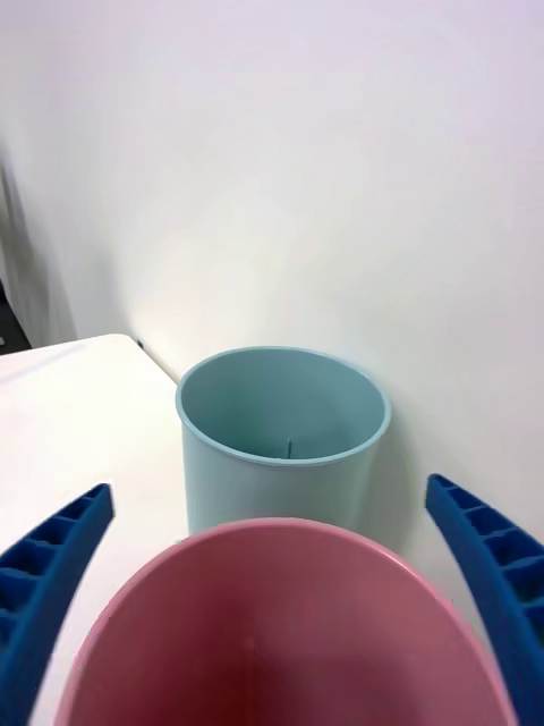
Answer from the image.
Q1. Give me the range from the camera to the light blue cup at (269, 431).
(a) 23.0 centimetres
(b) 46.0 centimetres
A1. b

